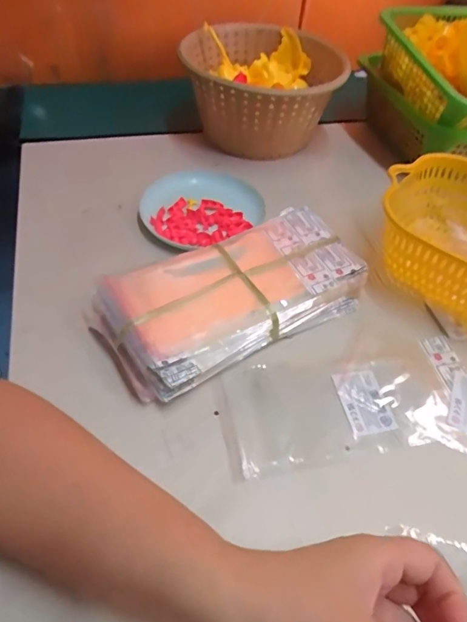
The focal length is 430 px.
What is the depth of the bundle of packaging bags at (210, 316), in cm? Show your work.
Opposite edges: (111, 352), (338, 237)
Actual span ≈ 25.4 cm
Apparent span = √((338 - 111)² + (352 - 237)²) = 254 px
Distance = focal length · actual span / apparent span = 430 · 25.4 / 254 = 43.0 cm
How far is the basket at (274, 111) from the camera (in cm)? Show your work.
Opposite edges: (182, 63), (350, 63)
Actual span ≈ 24.9 cm
Apparent span = 350 - 182 = 168 px
Distance = focal length · actual span / apparent span = 430 · 24.9 / 168 = 63.7 cm
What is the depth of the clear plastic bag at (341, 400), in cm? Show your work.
Opposite edges: (217, 399), (461, 367)
Actual span ≈ 21.7 cm
Apparent span = √((461 - 217)² + (399 - 367)²) = 246 px
Distance = focal length · actual span / apparent span = 430 · 21.7 / 246 = 37.9 cm
